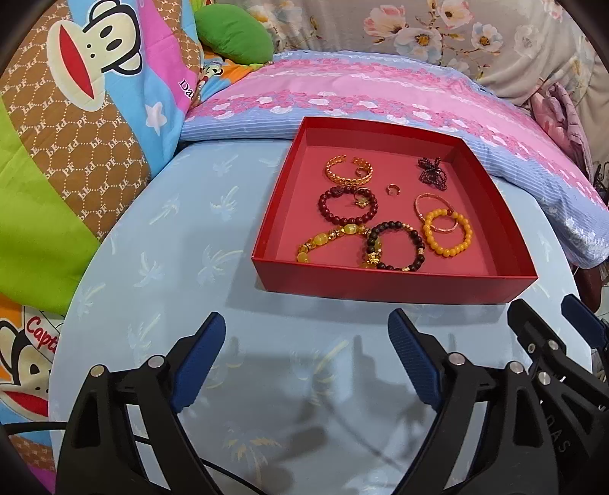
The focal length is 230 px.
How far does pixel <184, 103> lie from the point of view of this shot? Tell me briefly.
Estimated at 349 mm.
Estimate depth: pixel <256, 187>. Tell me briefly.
Depth: 278 mm.
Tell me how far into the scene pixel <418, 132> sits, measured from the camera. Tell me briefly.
Somewhere near 278 mm.
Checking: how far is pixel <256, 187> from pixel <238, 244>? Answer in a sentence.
I'd say 89 mm.
